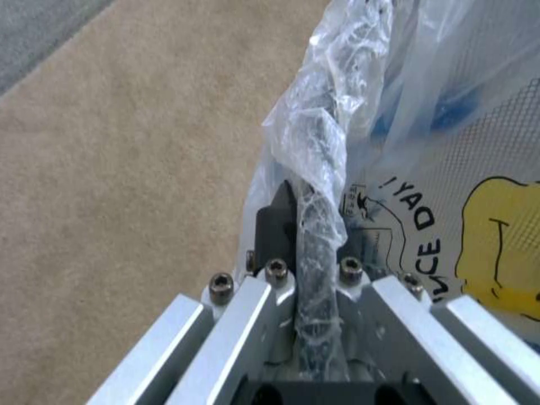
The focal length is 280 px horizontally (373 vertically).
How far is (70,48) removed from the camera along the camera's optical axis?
570mm

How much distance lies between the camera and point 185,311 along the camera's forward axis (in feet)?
0.267

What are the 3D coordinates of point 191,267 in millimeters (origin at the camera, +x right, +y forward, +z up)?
(-141, 484, -85)

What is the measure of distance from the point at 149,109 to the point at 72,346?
35.7 centimetres

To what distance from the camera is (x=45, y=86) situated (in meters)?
0.517

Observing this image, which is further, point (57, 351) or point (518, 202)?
point (57, 351)

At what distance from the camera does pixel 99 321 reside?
1.335 feet

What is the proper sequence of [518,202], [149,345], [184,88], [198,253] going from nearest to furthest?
[149,345], [518,202], [198,253], [184,88]

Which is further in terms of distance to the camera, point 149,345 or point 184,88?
point 184,88

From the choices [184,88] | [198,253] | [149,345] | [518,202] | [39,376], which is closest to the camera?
[149,345]

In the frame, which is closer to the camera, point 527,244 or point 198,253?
point 527,244

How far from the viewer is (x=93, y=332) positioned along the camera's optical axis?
0.399m

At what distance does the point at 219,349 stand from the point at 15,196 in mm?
531

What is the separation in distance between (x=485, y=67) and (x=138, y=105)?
580 millimetres

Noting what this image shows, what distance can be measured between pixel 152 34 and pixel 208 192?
35.3 centimetres

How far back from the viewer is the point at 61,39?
575 millimetres

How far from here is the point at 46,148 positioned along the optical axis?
472mm

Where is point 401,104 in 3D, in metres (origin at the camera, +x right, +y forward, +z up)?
(0.097, 0.204, 0.055)

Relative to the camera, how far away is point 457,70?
18.5 cm

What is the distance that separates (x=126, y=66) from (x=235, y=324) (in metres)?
0.657

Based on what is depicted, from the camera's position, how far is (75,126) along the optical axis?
0.506 meters

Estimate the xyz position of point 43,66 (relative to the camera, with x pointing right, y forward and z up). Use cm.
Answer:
(-44.8, 53.2, 20.2)

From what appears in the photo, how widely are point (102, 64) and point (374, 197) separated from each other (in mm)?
601
